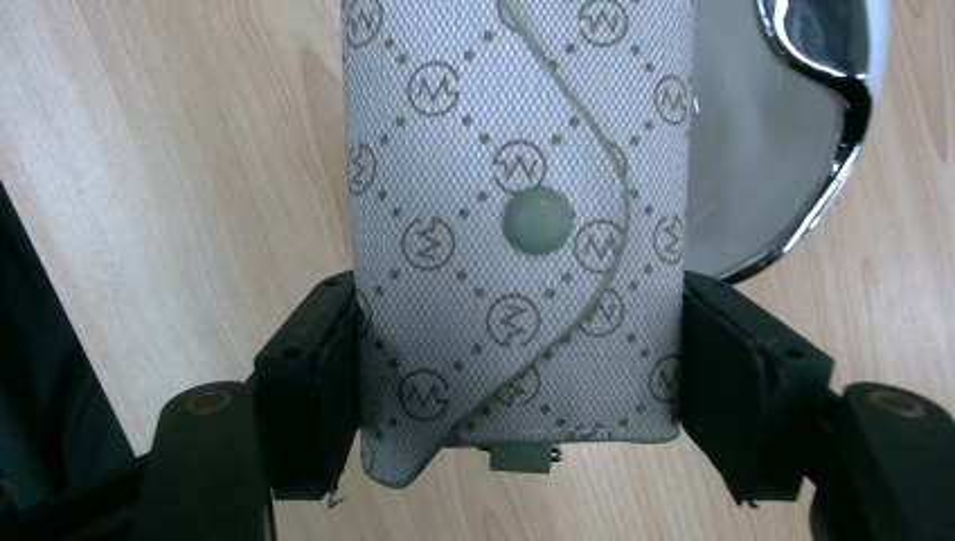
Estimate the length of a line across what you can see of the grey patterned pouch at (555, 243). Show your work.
Physical span ≈ 5.5 cm
Opposite edges: (354, 243), (681, 243)
Span in pixels = 681 − 354 = 327 px
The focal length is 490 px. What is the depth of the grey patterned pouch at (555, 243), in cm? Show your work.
Depth = focal length × physical span / span in pixels = 490 × 5.5 / 327 = 8.2 cm
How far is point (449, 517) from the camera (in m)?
0.234
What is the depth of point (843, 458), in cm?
6.1
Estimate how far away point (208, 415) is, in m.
0.064
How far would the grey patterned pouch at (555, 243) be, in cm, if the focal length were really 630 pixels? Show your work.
Depth = focal length × physical span / span in pixels = 630 × 5.5 / 327 = 10.6 cm
